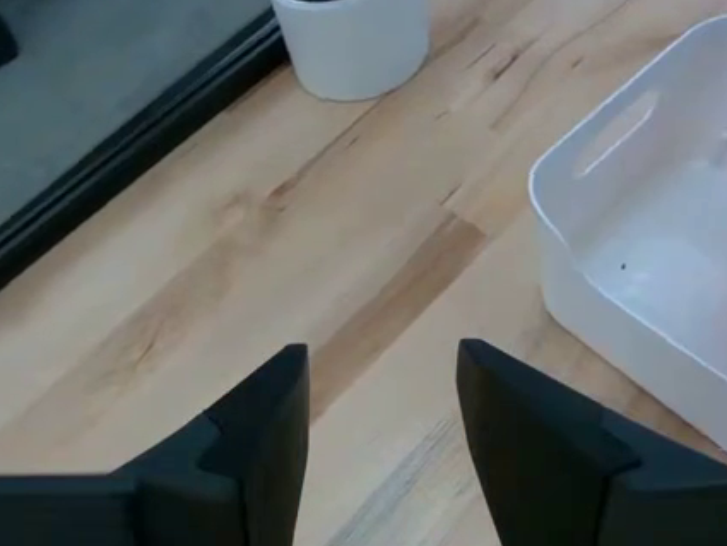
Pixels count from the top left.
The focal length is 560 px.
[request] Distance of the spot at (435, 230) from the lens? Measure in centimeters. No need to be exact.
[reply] 31 centimeters.
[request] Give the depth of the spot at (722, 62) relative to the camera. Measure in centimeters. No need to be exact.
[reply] 25 centimeters.
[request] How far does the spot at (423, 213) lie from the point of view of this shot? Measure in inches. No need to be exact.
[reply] 13 inches.
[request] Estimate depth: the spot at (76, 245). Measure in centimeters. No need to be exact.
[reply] 37 centimeters.
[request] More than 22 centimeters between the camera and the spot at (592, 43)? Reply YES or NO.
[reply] YES.
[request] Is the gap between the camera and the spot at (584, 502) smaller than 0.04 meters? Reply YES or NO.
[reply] NO.
